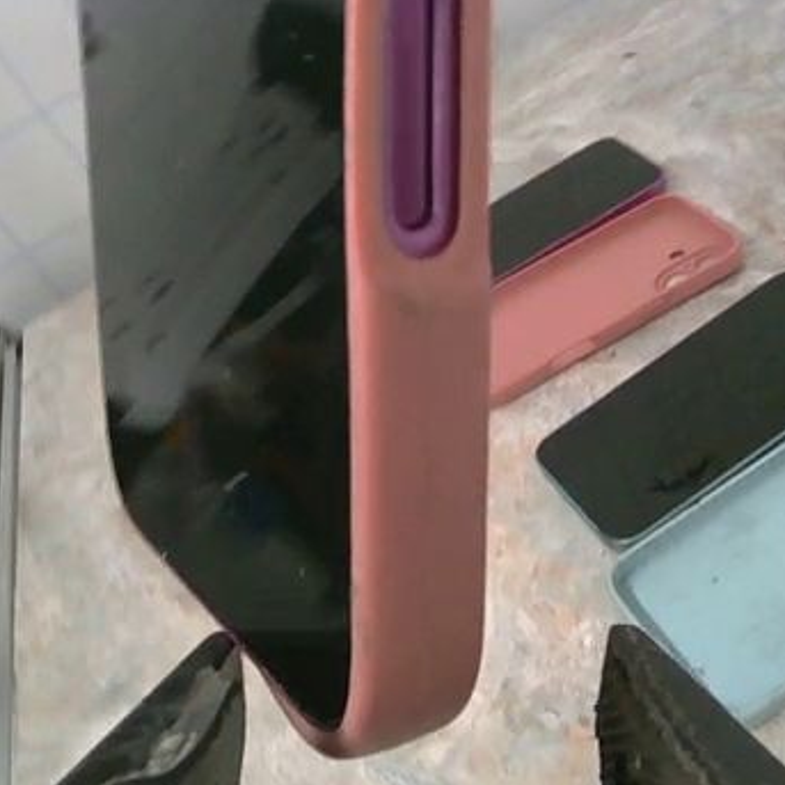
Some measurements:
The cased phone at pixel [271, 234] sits five centimetres from the gripper's fingertips.
